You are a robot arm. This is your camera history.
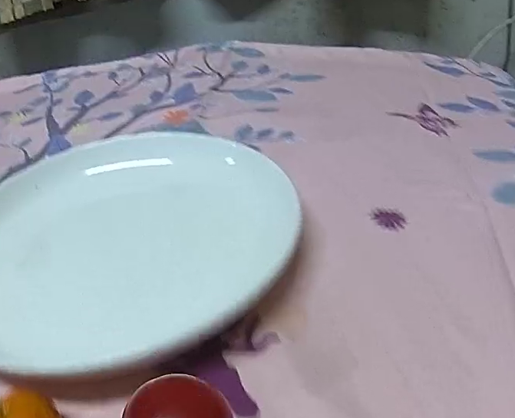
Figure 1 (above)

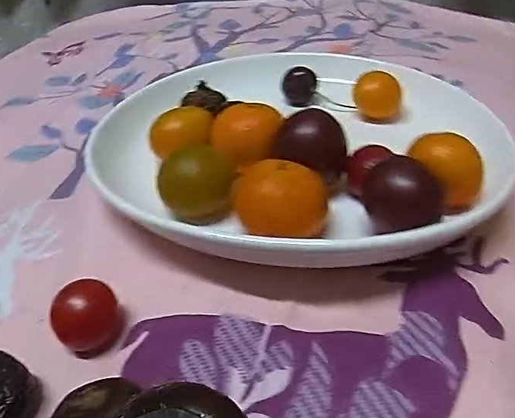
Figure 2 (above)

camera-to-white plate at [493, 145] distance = 263 millimeters
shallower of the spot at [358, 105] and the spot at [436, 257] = the spot at [436, 257]
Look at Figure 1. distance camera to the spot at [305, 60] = 622 millimeters
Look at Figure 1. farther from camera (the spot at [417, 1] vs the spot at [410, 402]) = the spot at [417, 1]
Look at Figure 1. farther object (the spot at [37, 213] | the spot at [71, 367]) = the spot at [37, 213]
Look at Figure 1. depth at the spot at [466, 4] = 957 millimeters
